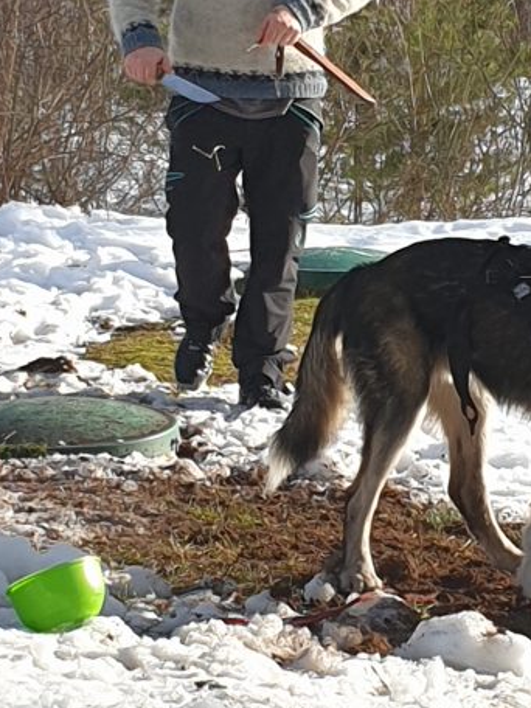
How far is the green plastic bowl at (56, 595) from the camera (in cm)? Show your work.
Opposite edges: (14, 613), (105, 580)
True size ≈ 24.3 cm
Apparent size = √((105 − 14)² + (613 − 580)²) = 97 px
Focal length ≈ 1740 px
Distance from the camera = focal length × true size / apparent size = 1740 × 24.3 / 97 = 435.9 cm
